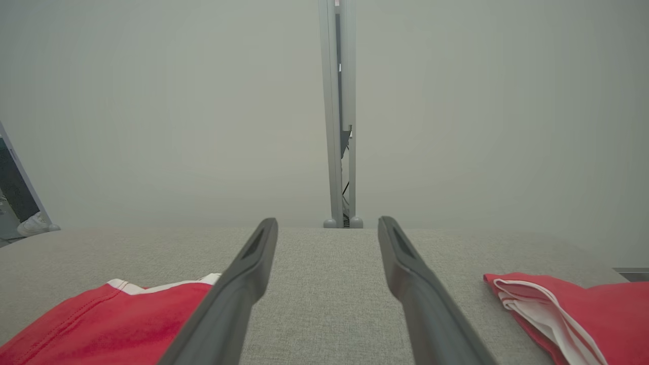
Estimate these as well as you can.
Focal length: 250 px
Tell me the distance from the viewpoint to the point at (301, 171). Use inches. 26.3 in
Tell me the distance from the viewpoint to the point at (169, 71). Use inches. 23.8 in
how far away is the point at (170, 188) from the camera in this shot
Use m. 0.720 m
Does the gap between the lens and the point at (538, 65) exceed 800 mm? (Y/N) N
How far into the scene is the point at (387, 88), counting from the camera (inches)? 22.9 in
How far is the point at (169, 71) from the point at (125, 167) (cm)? 31.8 cm
